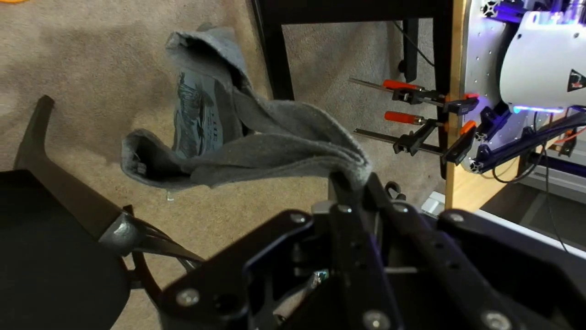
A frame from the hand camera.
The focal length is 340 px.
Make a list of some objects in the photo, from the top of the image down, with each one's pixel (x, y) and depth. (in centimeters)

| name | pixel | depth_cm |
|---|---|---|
| metal mounting plate | [486, 43] | 57.9 |
| white robot base | [544, 68] | 55.0 |
| red handled clamp | [411, 94] | 60.6 |
| black metal frame | [486, 159] | 68.3 |
| black office chair | [72, 258] | 61.0 |

